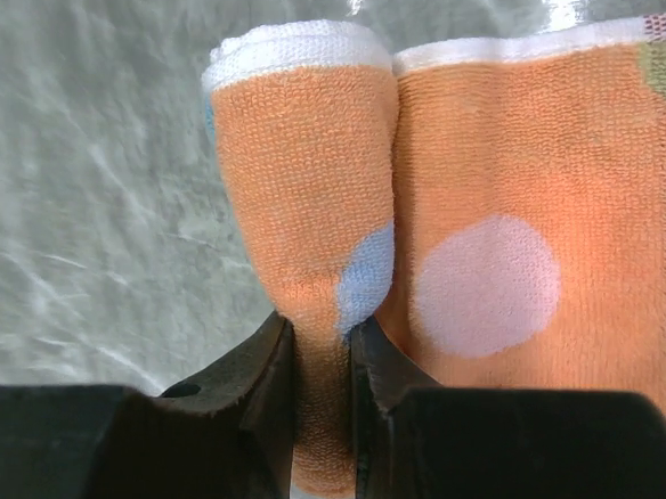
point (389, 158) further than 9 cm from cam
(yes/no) Yes.
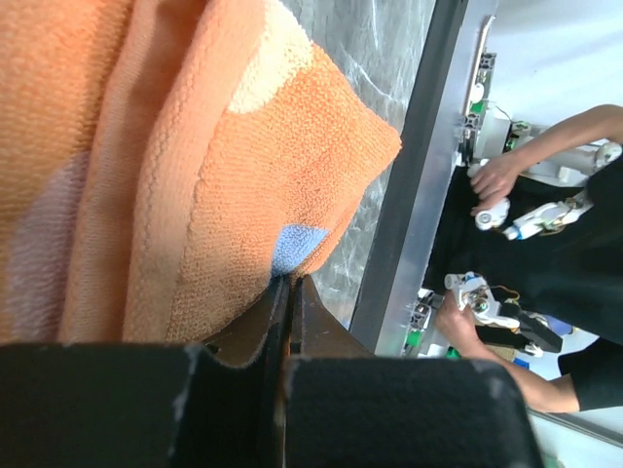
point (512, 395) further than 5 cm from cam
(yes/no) No.
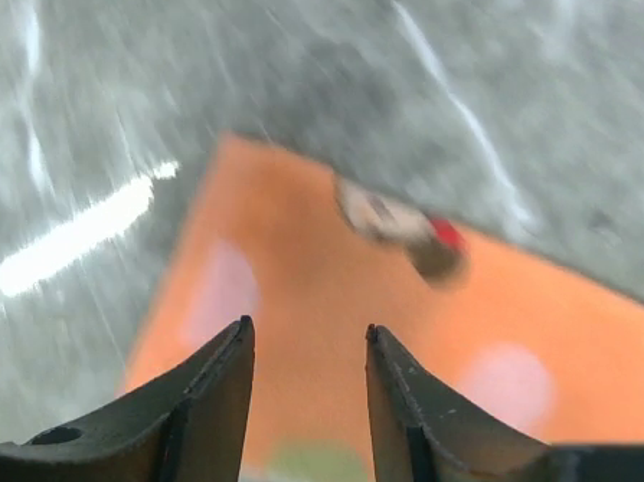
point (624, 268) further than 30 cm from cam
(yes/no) No.
